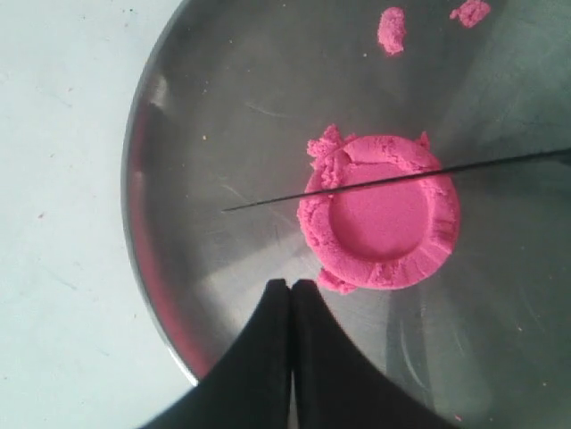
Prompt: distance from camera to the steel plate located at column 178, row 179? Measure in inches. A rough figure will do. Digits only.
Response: 8

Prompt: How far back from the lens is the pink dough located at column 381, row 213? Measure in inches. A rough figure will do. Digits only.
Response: 7

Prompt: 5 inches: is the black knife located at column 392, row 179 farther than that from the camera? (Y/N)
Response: Y

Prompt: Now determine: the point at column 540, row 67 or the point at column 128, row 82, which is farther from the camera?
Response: point at column 128, row 82

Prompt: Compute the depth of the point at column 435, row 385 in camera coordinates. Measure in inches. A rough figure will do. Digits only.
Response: 8

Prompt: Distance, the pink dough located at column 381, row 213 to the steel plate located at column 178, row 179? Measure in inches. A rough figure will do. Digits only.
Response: 4

